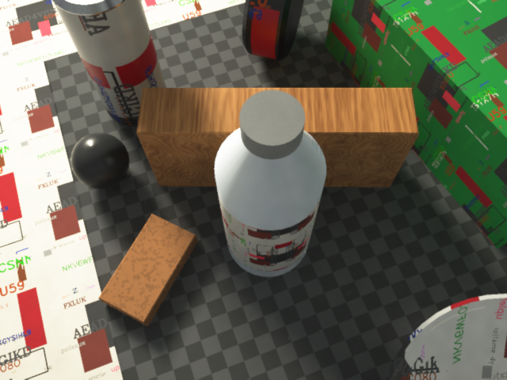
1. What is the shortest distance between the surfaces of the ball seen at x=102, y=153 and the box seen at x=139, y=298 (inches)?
about 1.4in
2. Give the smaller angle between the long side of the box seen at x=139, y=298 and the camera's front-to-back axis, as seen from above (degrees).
about 29°
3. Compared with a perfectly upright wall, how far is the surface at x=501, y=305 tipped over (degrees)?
about 32°
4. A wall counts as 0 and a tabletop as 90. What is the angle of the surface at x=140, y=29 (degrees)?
about 0°
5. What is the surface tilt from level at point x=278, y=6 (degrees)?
about 44°
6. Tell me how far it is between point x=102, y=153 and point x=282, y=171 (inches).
about 6.8in
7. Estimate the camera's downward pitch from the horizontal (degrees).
about 65°
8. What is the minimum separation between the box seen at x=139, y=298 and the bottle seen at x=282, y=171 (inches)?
about 0.9in
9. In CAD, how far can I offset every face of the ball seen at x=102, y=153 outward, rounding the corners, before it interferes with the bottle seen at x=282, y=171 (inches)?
about 3.4in
